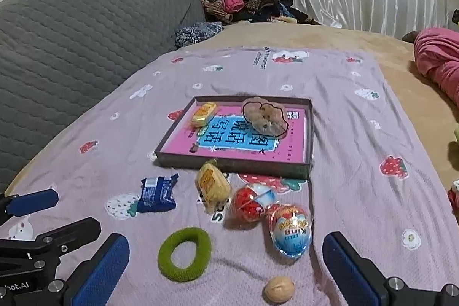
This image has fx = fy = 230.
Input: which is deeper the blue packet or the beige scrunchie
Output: The beige scrunchie.
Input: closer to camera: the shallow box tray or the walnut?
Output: The walnut.
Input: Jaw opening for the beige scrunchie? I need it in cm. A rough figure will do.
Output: Around 10 centimetres.
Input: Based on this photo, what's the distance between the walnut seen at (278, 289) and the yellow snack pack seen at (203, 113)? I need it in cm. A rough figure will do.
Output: Around 42 centimetres.
